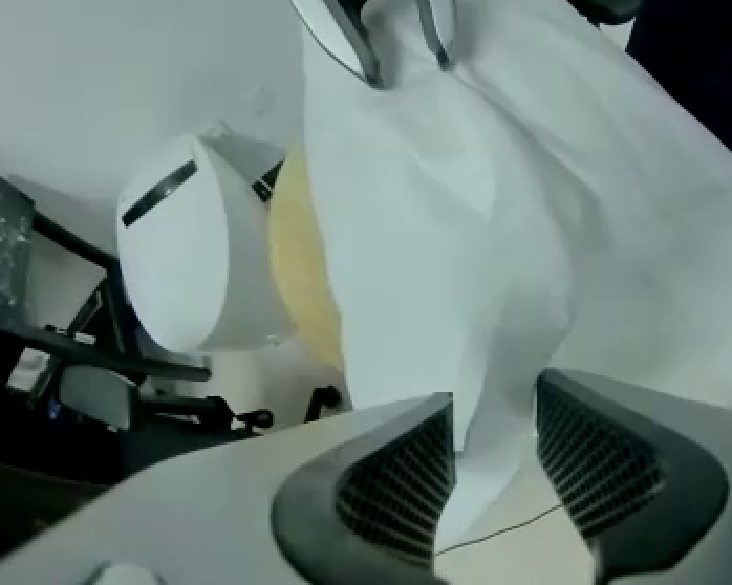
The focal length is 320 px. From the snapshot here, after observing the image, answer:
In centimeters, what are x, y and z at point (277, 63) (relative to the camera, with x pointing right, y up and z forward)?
(-36.7, 76.4, 98.4)

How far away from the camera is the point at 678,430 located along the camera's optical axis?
48mm

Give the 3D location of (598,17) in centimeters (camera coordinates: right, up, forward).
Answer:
(80.5, 105.1, 68.2)

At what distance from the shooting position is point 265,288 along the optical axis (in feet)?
3.146

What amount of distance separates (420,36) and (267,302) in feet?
2.928

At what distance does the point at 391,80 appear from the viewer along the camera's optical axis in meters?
0.169

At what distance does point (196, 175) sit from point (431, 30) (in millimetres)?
931

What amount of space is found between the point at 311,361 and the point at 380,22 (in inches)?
44.10

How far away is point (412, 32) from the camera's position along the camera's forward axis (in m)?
0.161

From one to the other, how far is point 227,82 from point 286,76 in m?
0.213

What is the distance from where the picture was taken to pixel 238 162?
4.041 ft

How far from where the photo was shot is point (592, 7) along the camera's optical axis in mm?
670

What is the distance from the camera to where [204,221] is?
853mm

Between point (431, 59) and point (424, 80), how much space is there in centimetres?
1.6

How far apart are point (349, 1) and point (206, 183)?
84.2cm

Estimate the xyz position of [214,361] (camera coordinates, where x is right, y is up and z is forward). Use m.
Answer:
(-0.584, -0.271, 1.286)

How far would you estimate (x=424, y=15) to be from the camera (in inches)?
5.42

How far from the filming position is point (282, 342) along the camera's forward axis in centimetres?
123.3
